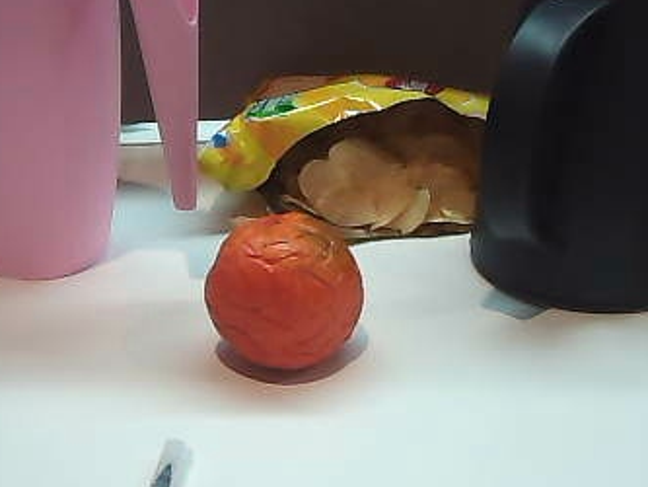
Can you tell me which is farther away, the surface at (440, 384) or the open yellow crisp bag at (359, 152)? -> open yellow crisp bag at (359, 152)
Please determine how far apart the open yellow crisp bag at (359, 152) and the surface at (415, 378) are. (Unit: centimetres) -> 20
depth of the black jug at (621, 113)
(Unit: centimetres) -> 42
